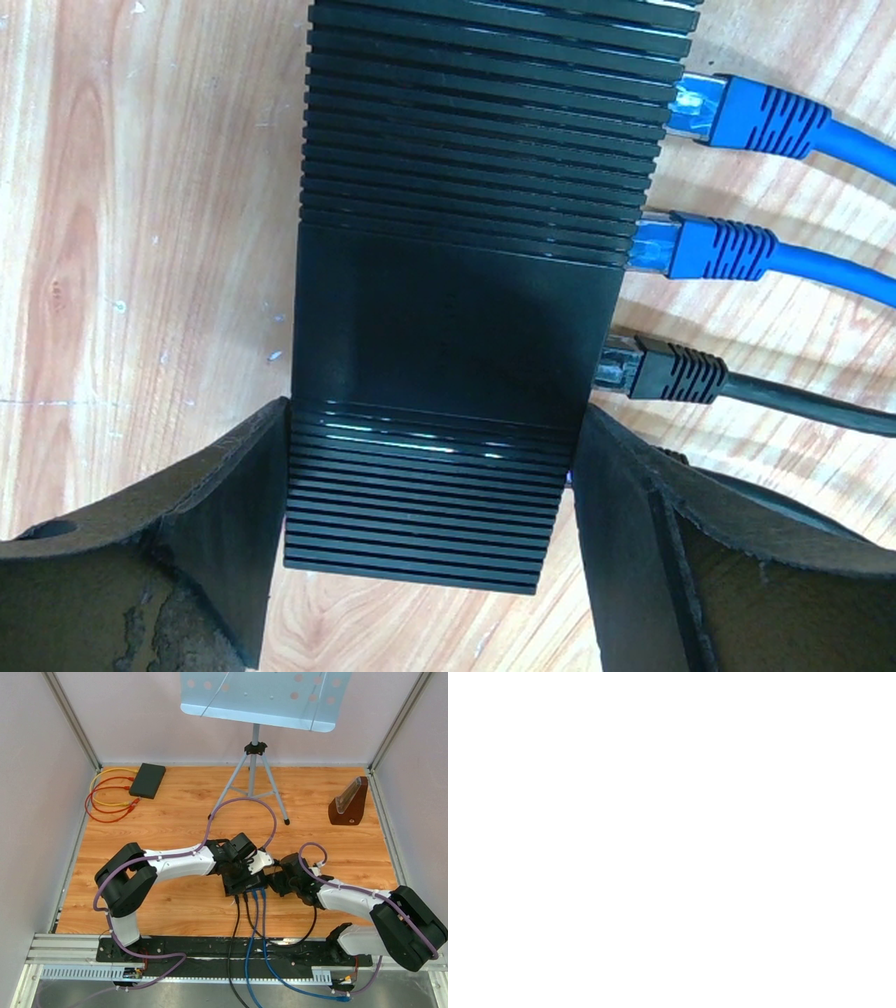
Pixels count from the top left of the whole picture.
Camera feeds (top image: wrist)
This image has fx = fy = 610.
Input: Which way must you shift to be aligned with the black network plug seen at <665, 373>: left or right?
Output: Right.
